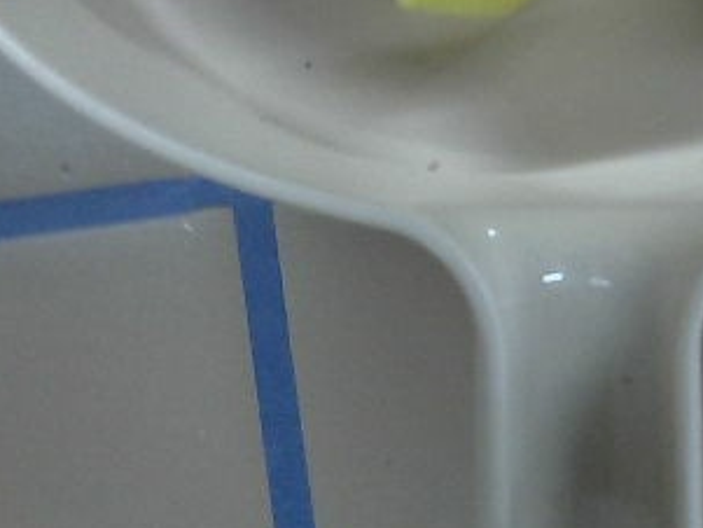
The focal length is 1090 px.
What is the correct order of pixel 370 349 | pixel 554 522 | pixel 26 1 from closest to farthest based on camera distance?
1. pixel 554 522
2. pixel 26 1
3. pixel 370 349

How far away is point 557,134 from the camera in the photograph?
20.7 centimetres

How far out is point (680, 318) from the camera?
0.144 meters

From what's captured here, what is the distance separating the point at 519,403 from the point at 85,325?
165 millimetres

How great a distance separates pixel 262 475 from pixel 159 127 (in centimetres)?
11.5

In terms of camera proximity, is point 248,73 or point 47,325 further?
point 47,325

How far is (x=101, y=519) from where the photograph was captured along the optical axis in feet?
0.905

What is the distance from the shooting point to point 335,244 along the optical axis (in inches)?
10.92

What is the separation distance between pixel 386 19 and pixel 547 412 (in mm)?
101

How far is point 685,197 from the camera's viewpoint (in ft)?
0.551

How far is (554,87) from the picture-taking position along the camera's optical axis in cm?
21.0

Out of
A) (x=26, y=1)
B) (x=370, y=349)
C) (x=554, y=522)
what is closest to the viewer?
(x=554, y=522)

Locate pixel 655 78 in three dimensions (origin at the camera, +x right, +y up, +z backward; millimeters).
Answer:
(58, 36, -207)

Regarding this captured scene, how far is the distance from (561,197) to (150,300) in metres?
0.137

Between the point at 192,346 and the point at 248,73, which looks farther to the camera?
the point at 192,346

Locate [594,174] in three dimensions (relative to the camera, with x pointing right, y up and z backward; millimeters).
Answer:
(45, 17, -198)

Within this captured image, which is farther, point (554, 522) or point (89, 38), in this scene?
point (89, 38)

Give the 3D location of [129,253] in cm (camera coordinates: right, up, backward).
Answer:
(-5.5, 0.2, -28.4)

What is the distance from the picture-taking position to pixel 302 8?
218 millimetres

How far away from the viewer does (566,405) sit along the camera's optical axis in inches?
5.68

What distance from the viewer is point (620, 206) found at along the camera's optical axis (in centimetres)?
15.2

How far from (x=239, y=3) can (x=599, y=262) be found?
10.3 cm

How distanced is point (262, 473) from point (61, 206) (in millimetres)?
85
